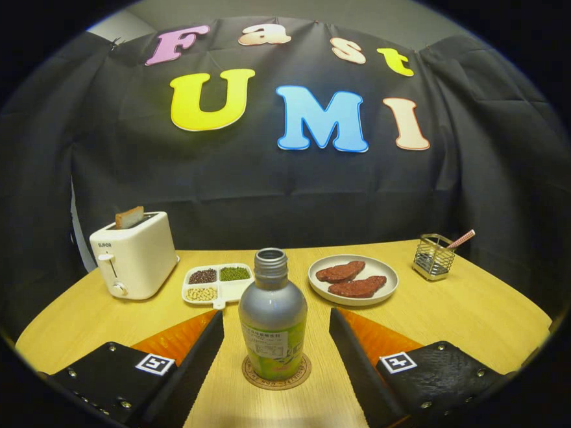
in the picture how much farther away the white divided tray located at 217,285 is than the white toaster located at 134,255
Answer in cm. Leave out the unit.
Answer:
9.1
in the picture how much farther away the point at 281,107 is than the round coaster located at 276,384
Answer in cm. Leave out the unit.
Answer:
46.2
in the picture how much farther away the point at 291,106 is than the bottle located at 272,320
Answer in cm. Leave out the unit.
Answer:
50.0
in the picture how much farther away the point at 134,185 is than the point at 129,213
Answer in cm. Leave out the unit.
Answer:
21.0
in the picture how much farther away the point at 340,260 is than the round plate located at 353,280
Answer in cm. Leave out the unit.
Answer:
9.2
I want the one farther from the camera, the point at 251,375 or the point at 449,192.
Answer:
point at 449,192
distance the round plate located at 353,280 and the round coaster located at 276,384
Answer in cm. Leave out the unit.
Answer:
27.7
